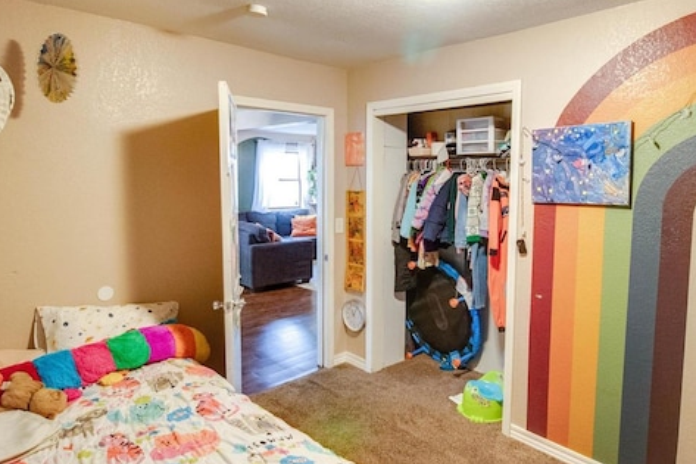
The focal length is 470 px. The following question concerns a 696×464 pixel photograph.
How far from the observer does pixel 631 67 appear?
2102 mm

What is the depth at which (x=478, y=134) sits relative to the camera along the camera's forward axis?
3194mm

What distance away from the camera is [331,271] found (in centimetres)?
364

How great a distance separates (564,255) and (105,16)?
105 inches

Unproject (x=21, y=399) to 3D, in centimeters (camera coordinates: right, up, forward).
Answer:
(-130, -67, 196)

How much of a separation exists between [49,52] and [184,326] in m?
1.51

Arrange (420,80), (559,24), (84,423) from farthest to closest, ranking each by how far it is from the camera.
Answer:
(420,80)
(559,24)
(84,423)

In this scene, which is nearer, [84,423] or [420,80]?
[84,423]

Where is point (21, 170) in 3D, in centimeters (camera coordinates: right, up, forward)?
(-155, 30, 232)

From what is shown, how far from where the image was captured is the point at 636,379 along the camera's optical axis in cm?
218

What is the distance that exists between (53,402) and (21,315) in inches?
25.1

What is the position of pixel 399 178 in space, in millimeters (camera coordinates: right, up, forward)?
(404, 411, 3634)

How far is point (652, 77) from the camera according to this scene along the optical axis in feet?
6.69

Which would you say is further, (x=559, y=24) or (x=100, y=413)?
(x=559, y=24)

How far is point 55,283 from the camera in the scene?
96.8 inches

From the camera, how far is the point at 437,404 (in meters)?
3.09

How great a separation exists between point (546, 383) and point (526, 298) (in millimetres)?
466

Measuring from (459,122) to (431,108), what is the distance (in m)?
0.33

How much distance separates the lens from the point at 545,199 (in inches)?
95.2

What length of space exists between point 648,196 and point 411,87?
1.62 metres

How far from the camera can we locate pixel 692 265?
6.49 feet

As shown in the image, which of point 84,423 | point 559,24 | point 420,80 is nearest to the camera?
point 84,423

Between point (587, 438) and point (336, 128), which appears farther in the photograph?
point (336, 128)
